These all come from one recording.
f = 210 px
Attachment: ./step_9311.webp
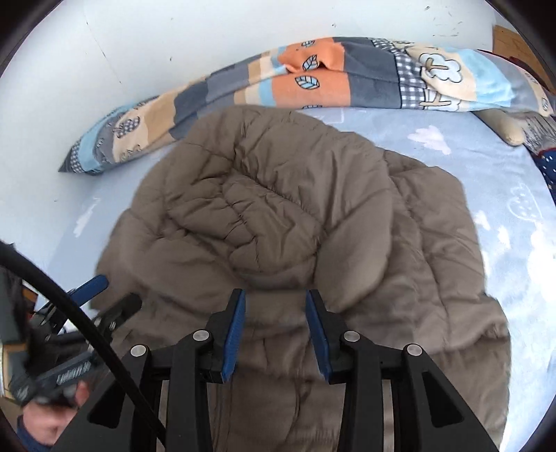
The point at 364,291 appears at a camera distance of four inches.
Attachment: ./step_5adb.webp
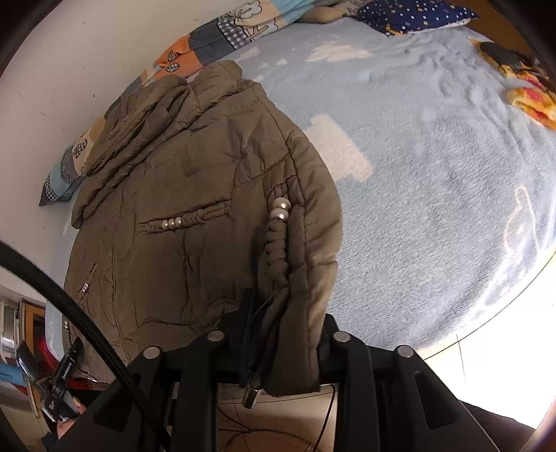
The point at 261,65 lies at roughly fourteen inches from the camera.
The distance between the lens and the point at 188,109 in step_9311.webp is eighteen inches.
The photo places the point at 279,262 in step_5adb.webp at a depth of four inches.
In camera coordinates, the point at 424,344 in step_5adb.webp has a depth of four inches.
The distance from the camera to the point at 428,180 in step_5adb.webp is six inches.
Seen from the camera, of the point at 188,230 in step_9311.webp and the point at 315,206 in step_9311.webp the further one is the point at 188,230 in step_9311.webp.
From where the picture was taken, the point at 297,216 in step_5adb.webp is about five inches away.
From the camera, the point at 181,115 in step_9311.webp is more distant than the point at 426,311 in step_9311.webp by thirteen inches.
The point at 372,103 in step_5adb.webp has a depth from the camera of seven inches.
